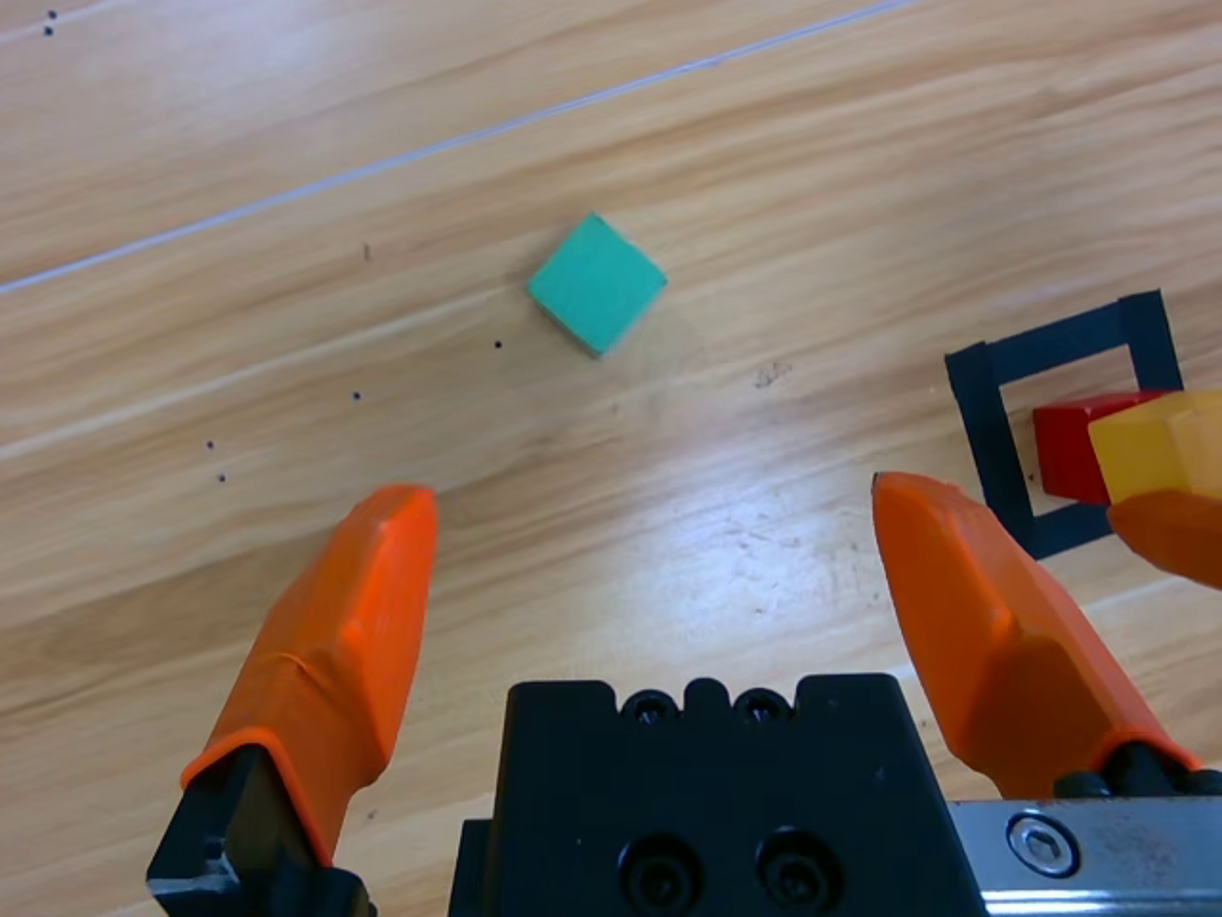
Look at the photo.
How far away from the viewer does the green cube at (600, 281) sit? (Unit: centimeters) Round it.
29 centimeters

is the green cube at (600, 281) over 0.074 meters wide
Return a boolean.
false

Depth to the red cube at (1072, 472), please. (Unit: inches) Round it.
13 inches

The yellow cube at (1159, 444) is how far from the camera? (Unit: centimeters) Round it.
26 centimeters

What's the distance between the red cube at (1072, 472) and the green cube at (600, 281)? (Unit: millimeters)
217 millimeters

